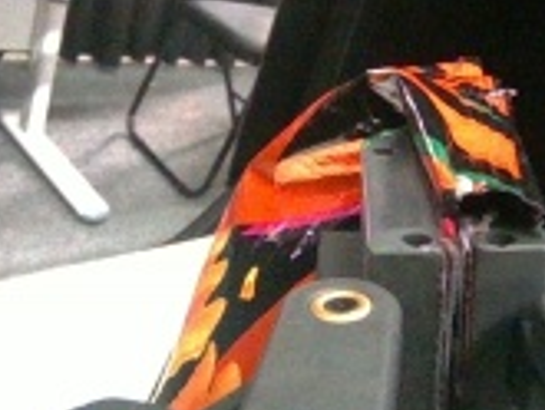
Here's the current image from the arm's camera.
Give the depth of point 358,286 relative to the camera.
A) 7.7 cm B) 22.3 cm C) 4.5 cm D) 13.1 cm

A)

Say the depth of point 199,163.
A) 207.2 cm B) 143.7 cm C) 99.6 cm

A)

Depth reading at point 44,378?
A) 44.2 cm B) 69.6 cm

A)

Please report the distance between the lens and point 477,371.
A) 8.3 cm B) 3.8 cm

A)

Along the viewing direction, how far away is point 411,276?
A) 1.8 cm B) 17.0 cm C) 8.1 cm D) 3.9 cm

C)

